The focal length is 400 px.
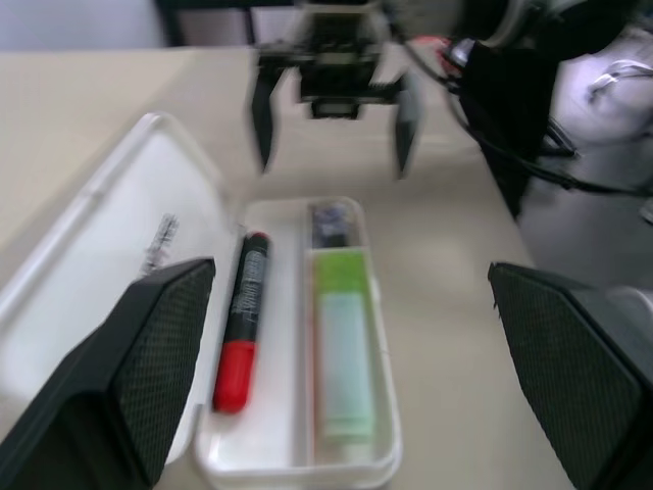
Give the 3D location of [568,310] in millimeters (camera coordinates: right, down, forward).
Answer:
(43, 11, 70)

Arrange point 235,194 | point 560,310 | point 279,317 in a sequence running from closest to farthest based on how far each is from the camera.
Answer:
point 560,310 → point 279,317 → point 235,194

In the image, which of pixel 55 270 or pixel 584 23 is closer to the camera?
pixel 55 270

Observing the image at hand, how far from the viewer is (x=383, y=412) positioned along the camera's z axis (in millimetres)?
196

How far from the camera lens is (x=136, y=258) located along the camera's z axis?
19.4cm

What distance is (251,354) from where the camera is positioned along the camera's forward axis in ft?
0.704

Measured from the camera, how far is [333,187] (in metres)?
0.344

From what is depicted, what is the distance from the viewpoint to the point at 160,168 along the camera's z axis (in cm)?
22.7

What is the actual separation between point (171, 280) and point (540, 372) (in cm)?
7.4

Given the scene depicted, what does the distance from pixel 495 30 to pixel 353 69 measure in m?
0.130

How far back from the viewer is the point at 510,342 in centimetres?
9.1

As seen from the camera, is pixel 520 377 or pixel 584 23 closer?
pixel 520 377

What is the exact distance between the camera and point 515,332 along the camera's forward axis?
8.9 centimetres

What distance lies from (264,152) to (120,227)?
10.6 centimetres

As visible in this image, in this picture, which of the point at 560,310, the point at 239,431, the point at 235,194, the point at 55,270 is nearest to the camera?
the point at 560,310

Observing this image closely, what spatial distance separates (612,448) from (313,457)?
0.145m

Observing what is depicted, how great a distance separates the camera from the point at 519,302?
88 millimetres

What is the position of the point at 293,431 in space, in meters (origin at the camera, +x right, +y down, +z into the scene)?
(-0.016, 0.088, 0.191)

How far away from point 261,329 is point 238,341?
0.082 feet

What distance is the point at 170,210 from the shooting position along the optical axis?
22.7 centimetres

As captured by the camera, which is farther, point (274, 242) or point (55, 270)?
point (274, 242)

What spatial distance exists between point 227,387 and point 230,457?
0.105 feet

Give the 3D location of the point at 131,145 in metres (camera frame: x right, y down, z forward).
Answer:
(-0.101, -0.053, 0.207)
